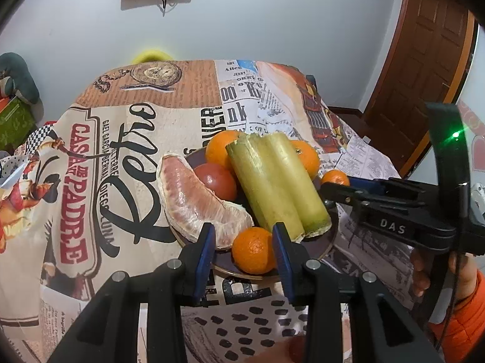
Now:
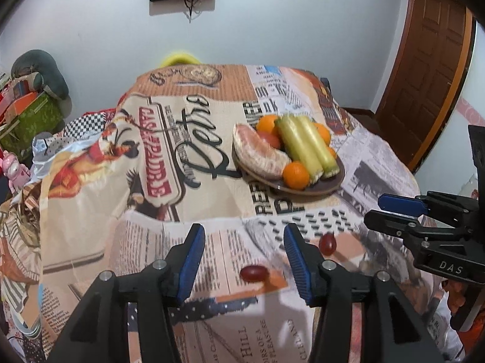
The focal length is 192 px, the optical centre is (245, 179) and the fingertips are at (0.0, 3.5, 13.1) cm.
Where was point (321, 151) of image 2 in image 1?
[303, 194]
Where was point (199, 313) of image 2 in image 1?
out of view
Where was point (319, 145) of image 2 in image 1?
[300, 184]
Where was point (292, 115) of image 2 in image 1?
[260, 133]
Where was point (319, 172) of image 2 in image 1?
[298, 236]
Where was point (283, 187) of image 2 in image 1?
[230, 269]
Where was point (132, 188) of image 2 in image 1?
[47, 249]
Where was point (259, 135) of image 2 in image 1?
[200, 175]
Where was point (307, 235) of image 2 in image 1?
[269, 337]
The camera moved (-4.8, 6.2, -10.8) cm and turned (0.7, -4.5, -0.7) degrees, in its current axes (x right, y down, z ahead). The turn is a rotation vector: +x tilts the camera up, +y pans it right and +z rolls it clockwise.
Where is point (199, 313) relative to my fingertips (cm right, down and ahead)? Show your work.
Same point in image 1: out of view, so can't triangulate
Depth by eye ≈ 14.6 cm
Right of the camera ≈ -4.4 cm
Down from the camera ≈ 12.9 cm
From the fingertips = (right, down, depth) - fingertips = (-4.4, 12.9, 14.6) - (0.0, 3.5, 13.1) = (-4.4, 9.4, 1.5) cm
Between the fingers? no
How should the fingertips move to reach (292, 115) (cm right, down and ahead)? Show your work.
Same point in image 1: (260, 133)
Lens distortion: too large to triangulate
Depth by eye ≈ 27.8 cm
Right of the camera ≈ 7.2 cm
Down from the camera ≈ -9.7 cm
From the fingertips = (right, down, depth) - fingertips = (7.2, -9.7, 27.8) - (0.0, 3.5, 13.1) = (7.2, -13.2, 14.7) cm
Between the fingers? no
